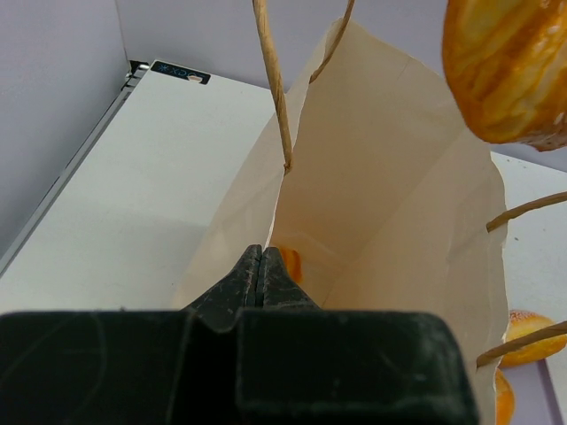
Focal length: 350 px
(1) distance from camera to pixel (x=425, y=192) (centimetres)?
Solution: 28.4 centimeters.
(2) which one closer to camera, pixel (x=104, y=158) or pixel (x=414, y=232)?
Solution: Pixel (x=414, y=232).
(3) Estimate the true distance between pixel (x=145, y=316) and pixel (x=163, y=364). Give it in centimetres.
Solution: 0.5 centimeters.
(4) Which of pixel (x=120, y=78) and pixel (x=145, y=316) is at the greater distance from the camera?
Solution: Pixel (x=120, y=78).
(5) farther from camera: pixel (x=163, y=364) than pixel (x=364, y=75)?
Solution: No.
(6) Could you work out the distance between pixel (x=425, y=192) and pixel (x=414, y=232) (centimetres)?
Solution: 3.4 centimeters.
